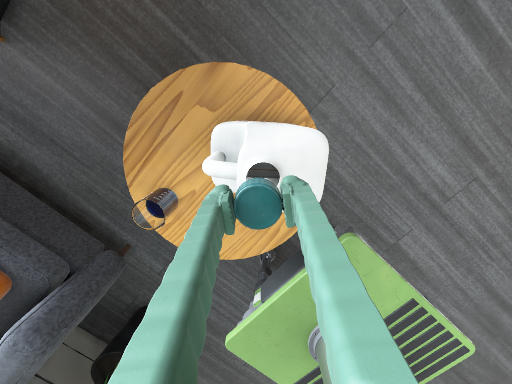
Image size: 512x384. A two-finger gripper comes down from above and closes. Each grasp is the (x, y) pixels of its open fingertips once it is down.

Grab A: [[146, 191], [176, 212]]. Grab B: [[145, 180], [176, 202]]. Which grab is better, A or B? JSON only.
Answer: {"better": "A", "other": "slips"}

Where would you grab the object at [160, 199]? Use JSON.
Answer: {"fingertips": [[153, 188], [175, 216]]}

